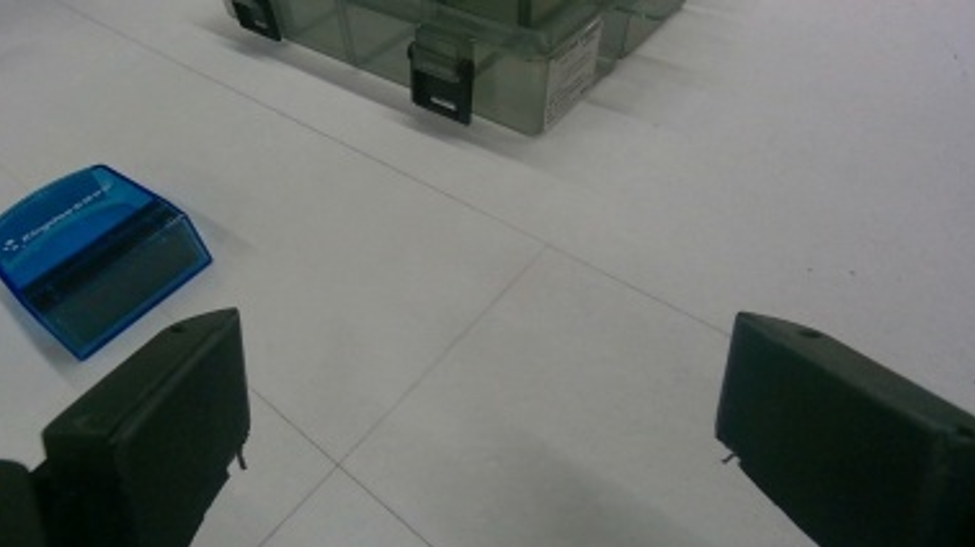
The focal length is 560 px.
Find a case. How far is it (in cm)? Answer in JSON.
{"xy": [91, 254], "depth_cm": 16.4}
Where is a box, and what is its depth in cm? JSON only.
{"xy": [491, 60], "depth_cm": 19.2}
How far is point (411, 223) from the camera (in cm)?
19.1
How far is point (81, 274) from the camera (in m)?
0.160
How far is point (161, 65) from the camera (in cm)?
27.3
